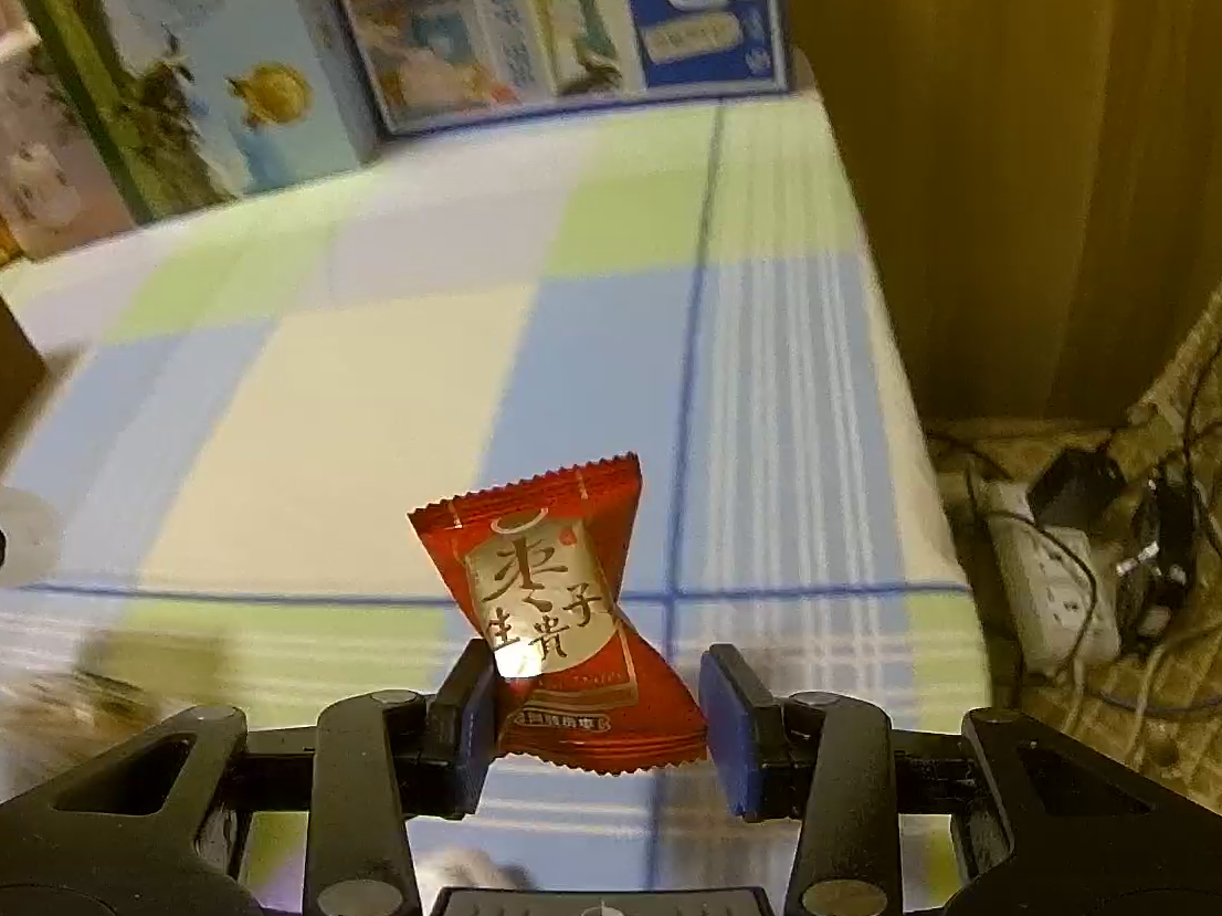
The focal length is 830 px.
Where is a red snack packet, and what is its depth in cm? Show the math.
Pixel: (533, 559)
Edge pixels: (522, 482), (595, 771)
Apparent span = √((595 − 522)² + (771 − 482)²) = 298 px
Real span ≈ 5.3 cm
Distance from the camera = focal length × real span ÷ apparent span = 830 × 5.3 ÷ 298 = 14.8 cm
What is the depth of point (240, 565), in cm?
29.9
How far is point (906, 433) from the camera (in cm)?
27.7
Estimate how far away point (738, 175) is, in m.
0.410
